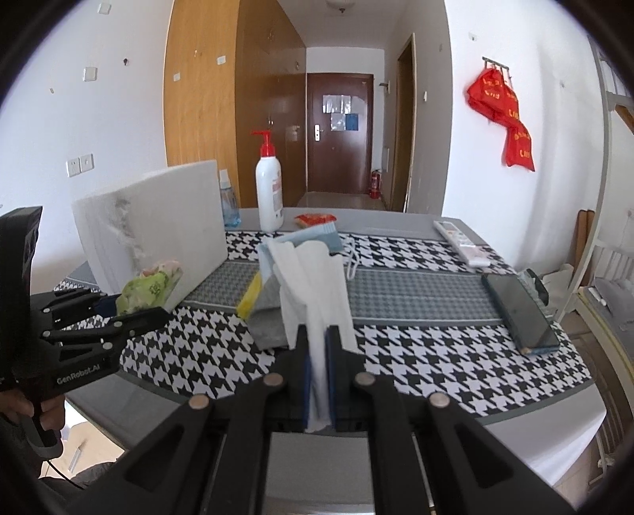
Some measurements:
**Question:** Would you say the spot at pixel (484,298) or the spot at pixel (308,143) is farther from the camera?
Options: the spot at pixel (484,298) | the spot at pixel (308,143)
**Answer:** the spot at pixel (308,143)

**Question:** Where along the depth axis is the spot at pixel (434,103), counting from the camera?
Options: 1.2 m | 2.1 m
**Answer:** 1.2 m

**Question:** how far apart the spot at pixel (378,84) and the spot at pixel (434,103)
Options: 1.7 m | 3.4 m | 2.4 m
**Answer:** 2.4 m

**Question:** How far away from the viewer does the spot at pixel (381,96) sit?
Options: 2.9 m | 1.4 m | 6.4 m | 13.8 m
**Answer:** 2.9 m

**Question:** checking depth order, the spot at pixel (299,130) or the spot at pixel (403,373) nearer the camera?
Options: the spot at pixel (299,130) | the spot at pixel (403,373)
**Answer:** the spot at pixel (403,373)

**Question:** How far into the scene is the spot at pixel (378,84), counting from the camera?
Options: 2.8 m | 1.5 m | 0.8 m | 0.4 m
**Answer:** 2.8 m

